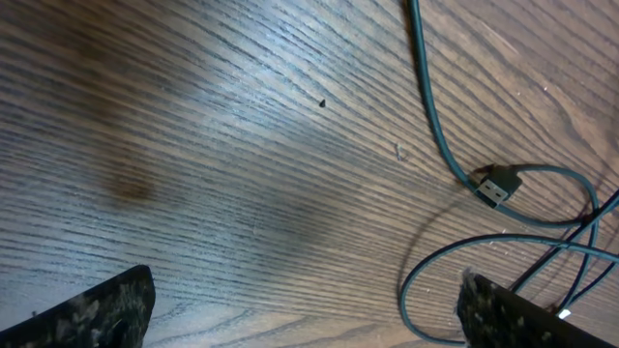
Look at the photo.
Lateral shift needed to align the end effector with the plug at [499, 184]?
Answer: 0.097 m right
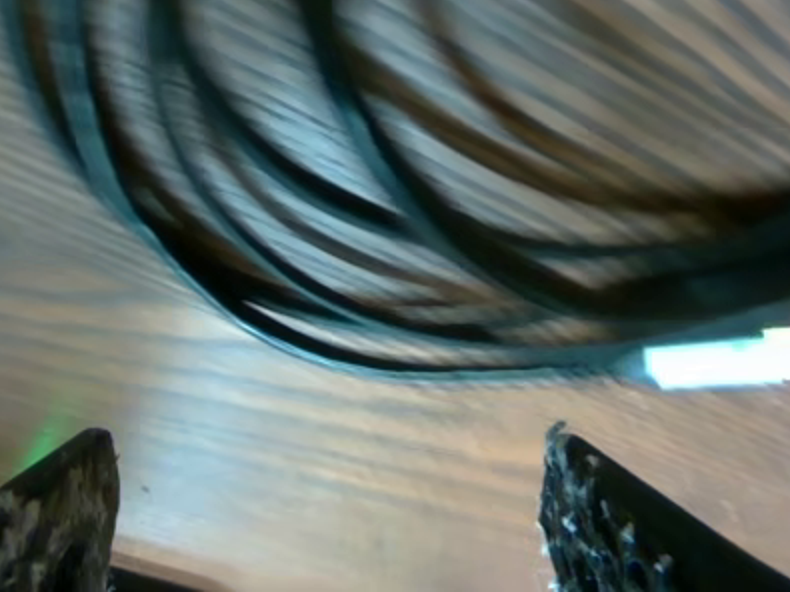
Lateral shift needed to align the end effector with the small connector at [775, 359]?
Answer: 0.086 m right
